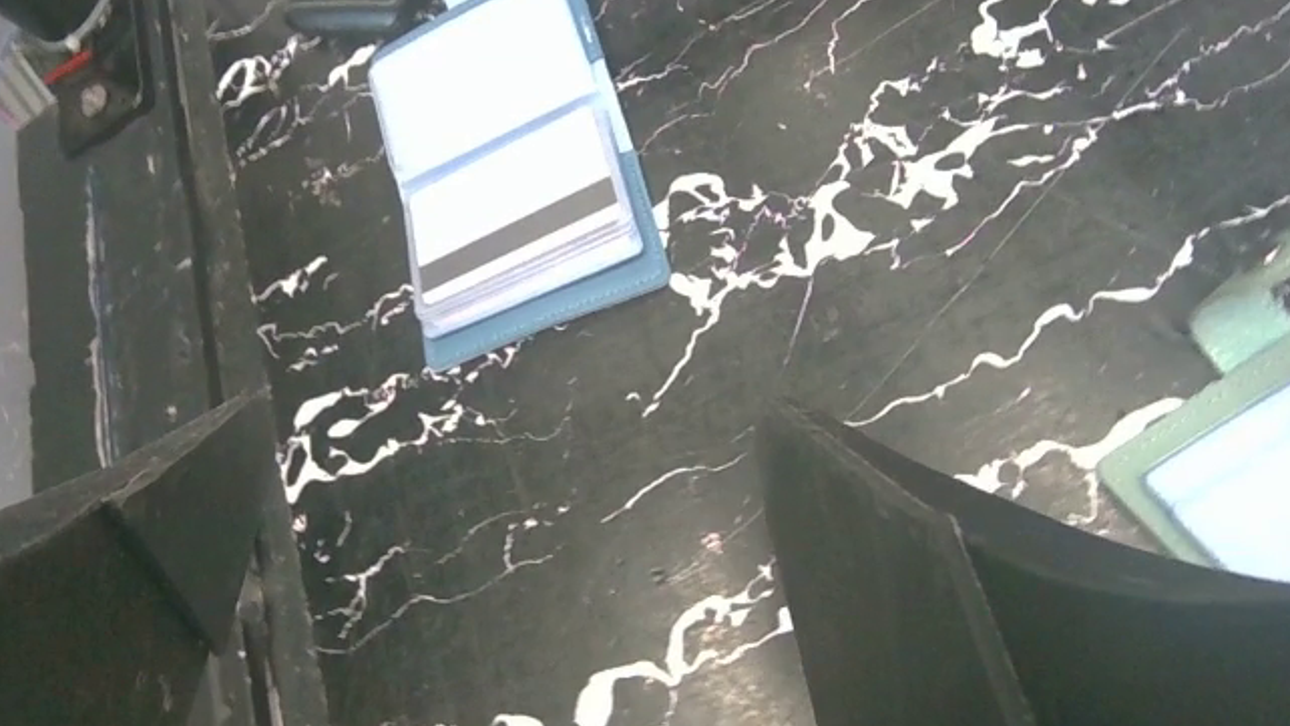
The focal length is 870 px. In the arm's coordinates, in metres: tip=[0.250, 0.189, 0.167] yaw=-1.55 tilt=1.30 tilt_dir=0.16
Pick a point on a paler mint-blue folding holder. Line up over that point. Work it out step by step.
Paler mint-blue folding holder: pixel (1278, 455)
Going straight down, the gripper lands at: (731, 525)
Offset right in the picture ≈ 0.141 m
Offset up in the picture ≈ 0.005 m
Picture right, in the arm's axes = (cos(yaw), sin(yaw)) = (cos(-1.55), sin(-1.55)) = (0.021, -1.000)
Picture up, in the arm's axes = (-sin(yaw), cos(yaw)) = (1.000, 0.021)
Move = offset right * picture right + offset up * picture up = 0.141 * (0.021, -1.000) + 0.005 * (1.000, 0.021) = (0.008, -0.141) m
New position = tip + move = (0.250, 0.189) + (0.008, -0.141) = (0.258, 0.048) m
Length of the move = sqrt(0.008^2 + (-0.141)^2) = 0.141 m
Lined up before the move (within 0.02 m)? 0.141 >= 0.02, so no
